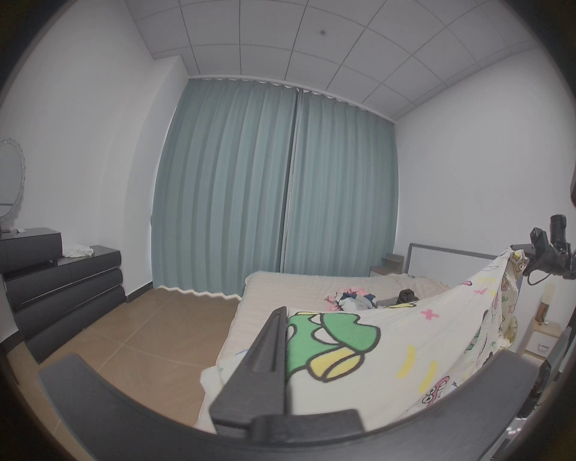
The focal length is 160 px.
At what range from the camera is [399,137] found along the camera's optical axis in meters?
1.975

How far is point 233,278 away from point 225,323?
1.914 feet

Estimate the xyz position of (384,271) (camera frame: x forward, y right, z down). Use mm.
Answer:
(1944, 1369, 581)

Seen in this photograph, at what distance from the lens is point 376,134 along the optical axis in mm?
1990

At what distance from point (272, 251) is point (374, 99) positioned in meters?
2.651

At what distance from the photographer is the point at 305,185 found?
1.817 m

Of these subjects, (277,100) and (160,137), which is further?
(277,100)

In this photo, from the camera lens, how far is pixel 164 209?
5.018ft

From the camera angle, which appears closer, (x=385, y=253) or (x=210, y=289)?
(x=210, y=289)

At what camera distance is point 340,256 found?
1939 millimetres

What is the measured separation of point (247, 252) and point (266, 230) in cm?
33.3

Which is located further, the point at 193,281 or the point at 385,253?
the point at 385,253

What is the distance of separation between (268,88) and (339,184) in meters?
1.659

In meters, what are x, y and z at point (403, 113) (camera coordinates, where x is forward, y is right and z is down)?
(1.777, 1.887, -1.894)

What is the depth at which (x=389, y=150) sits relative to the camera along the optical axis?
2.043 metres

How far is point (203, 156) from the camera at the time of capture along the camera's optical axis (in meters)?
1.592

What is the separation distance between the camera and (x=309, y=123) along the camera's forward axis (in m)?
1.789

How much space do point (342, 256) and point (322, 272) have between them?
0.341m

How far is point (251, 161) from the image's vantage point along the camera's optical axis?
67.03 inches

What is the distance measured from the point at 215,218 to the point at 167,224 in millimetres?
607

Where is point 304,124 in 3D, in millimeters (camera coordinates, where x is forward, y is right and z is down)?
(1785, 222, -1377)
